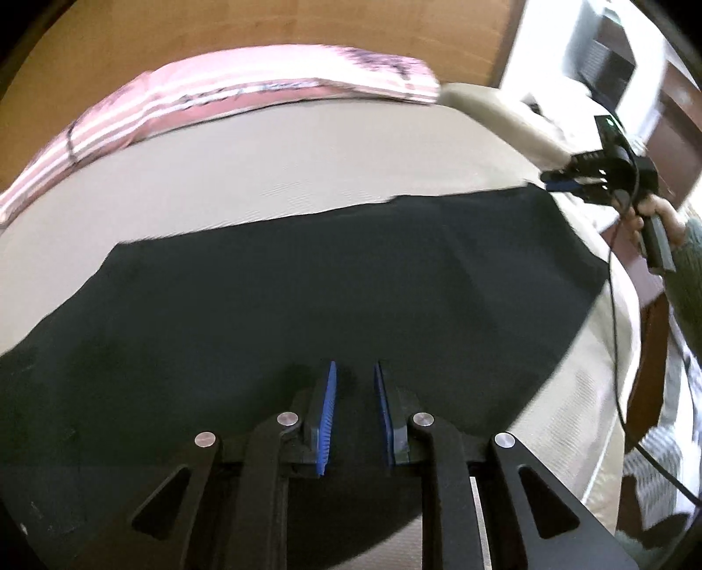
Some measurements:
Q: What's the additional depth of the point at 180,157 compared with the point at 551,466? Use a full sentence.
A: Relative to the point at 551,466, the point at 180,157 is further back by 11.1 cm.
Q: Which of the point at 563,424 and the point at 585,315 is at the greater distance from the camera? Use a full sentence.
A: Measured from the camera, the farther of the point at 563,424 and the point at 585,315 is the point at 585,315.
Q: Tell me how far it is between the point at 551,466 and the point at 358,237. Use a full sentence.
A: The actual distance between the point at 551,466 and the point at 358,237 is close to 23.2 cm.
